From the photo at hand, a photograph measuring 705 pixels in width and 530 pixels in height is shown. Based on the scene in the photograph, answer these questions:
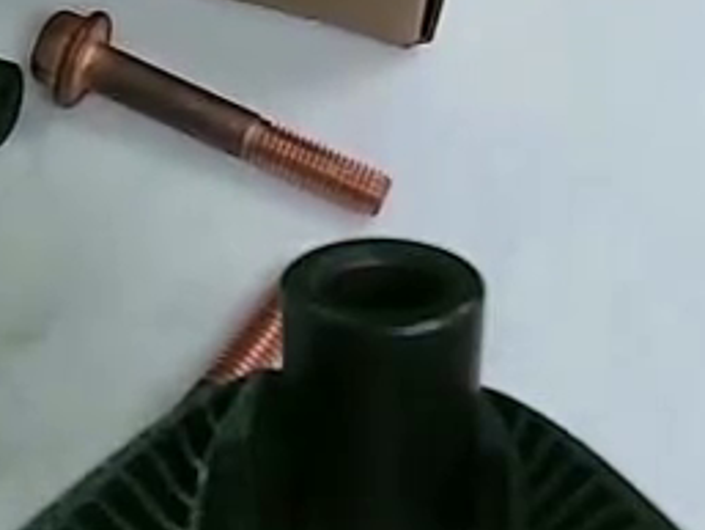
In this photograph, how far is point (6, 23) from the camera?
0.264 metres

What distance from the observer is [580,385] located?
0.789ft

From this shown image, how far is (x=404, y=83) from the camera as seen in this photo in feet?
0.861

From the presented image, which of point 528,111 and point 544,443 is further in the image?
point 528,111

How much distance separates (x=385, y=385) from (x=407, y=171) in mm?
138

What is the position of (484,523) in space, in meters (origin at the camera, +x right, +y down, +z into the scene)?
(0.014, 0.027, 0.128)

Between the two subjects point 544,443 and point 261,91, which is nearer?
point 544,443

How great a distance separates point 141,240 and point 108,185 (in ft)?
0.045

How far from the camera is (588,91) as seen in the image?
26.3cm

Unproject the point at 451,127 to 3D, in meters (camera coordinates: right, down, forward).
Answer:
(0.021, -0.029, 0.259)

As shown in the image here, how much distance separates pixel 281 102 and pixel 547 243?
0.206 ft

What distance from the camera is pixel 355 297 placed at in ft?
0.435

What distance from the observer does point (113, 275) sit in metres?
0.246

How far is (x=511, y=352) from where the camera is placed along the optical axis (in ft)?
0.795

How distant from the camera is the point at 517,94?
262 millimetres

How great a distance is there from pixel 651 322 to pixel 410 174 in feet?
0.189

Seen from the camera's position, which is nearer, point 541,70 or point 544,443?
point 544,443
